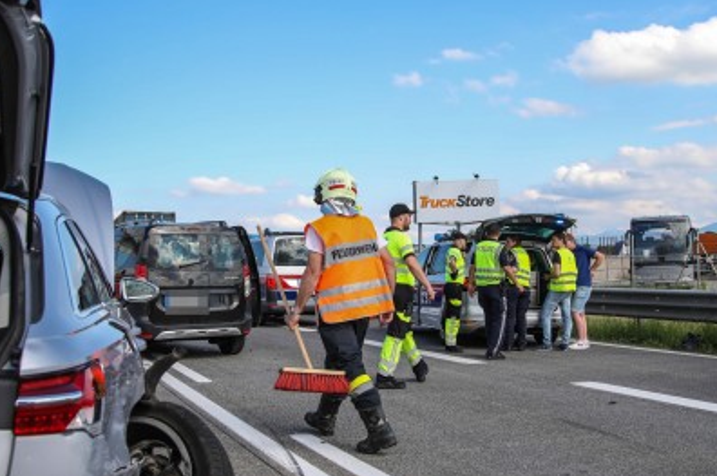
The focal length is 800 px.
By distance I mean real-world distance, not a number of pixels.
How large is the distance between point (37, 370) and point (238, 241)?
9.22 meters

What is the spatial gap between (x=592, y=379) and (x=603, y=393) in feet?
3.31

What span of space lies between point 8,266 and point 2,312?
17cm

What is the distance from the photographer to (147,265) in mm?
11031

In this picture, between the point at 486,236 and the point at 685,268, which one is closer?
the point at 486,236

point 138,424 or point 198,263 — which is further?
point 198,263

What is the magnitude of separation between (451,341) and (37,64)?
982 cm

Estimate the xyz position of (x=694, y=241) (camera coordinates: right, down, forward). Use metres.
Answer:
(14.39, 0.17, 34.13)

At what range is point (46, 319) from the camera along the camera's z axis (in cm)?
257

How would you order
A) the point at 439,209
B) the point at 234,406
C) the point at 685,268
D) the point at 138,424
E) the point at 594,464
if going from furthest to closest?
the point at 685,268 → the point at 439,209 → the point at 234,406 → the point at 594,464 → the point at 138,424

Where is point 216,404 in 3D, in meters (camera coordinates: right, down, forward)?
(-1.36, 1.60, 7.60)

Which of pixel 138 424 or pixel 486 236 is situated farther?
pixel 486 236

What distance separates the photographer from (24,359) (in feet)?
7.75

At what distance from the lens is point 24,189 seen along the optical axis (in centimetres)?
280

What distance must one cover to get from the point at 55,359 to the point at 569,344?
1064 centimetres

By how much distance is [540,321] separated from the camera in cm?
1243

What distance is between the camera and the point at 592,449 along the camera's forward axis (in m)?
5.61

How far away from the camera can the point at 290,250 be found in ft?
56.0

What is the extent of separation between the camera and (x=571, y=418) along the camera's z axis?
6.68 meters

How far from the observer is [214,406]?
7503 millimetres

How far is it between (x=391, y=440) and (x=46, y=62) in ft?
12.4

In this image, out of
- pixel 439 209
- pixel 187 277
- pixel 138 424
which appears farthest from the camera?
pixel 439 209

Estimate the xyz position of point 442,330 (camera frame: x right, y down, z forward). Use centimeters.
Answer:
(131, 144, 1239)
